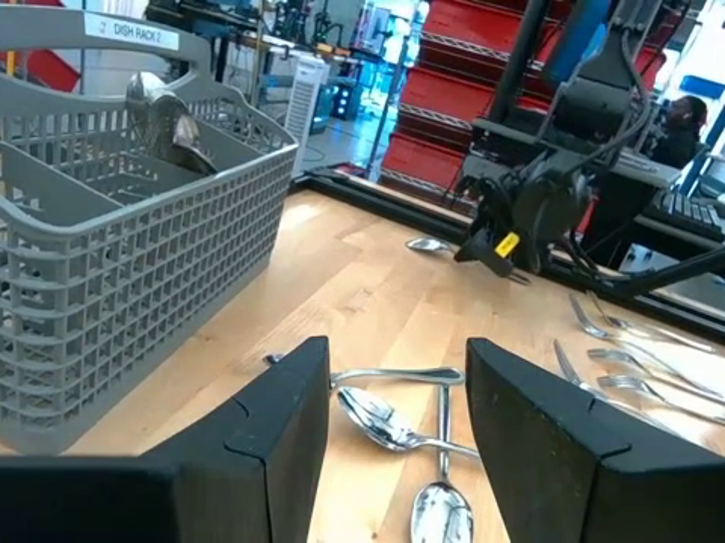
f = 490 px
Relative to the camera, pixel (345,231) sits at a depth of 67.5 centimeters.
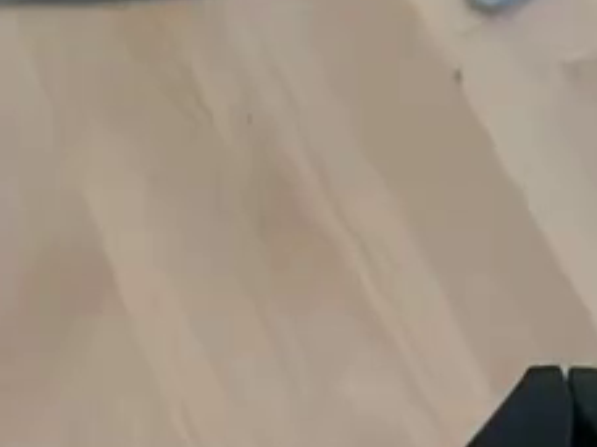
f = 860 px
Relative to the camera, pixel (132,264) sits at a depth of 28.5 centimeters.
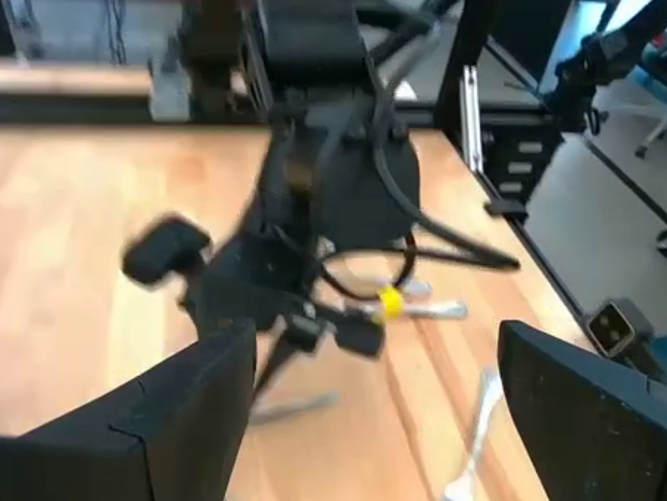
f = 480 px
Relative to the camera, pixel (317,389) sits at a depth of 41.2 centimeters.
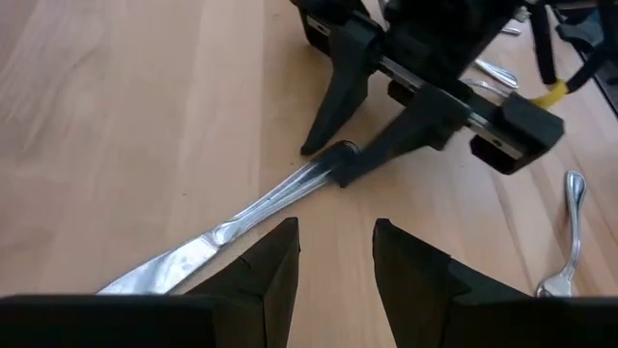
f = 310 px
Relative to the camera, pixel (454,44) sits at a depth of 17.2 centimeters.
